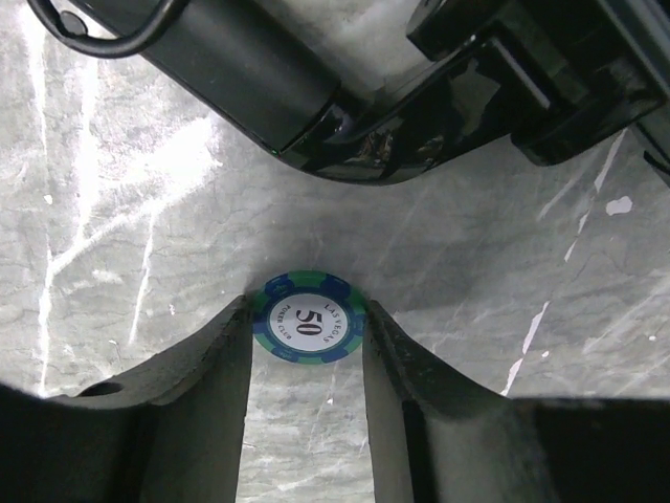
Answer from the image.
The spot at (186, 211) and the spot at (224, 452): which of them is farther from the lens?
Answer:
The spot at (186, 211)
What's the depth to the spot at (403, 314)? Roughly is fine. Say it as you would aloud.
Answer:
Six inches
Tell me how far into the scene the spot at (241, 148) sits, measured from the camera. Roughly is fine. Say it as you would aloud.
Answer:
Five inches
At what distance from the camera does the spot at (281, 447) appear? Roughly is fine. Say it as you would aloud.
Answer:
Eight inches
